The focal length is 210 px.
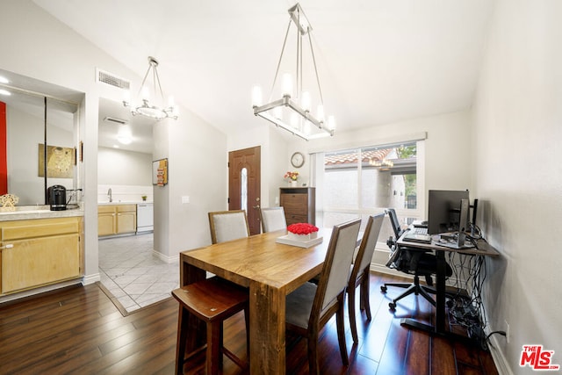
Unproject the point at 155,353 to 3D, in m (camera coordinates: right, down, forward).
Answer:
(-0.94, 1.24, 1.56)

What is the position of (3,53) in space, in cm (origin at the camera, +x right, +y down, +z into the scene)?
(-296, -143, 222)

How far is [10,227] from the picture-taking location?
2.21 metres

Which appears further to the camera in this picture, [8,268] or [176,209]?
[176,209]

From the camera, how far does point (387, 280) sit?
113 inches

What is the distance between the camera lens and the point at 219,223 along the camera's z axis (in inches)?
83.0

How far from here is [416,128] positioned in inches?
117

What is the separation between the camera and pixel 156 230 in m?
3.90

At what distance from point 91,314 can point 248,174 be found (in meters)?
2.89

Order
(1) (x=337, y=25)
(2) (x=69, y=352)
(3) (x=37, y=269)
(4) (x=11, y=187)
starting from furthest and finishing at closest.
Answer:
1. (4) (x=11, y=187)
2. (3) (x=37, y=269)
3. (1) (x=337, y=25)
4. (2) (x=69, y=352)

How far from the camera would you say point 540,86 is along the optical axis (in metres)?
1.01

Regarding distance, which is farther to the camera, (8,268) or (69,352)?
(8,268)

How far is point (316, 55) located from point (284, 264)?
2.27 meters

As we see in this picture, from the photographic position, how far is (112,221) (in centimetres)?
511

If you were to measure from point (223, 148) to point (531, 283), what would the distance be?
14.6ft

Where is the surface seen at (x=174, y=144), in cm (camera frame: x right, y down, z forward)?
(-186, -75, 364)

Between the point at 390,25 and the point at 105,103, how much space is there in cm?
378

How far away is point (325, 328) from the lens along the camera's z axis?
74.5 inches

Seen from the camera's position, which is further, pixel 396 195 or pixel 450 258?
pixel 396 195

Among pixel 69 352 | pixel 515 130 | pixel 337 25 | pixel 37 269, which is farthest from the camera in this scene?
pixel 37 269

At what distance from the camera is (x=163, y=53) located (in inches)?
112

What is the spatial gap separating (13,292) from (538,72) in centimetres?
466

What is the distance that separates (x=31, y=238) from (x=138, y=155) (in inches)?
169
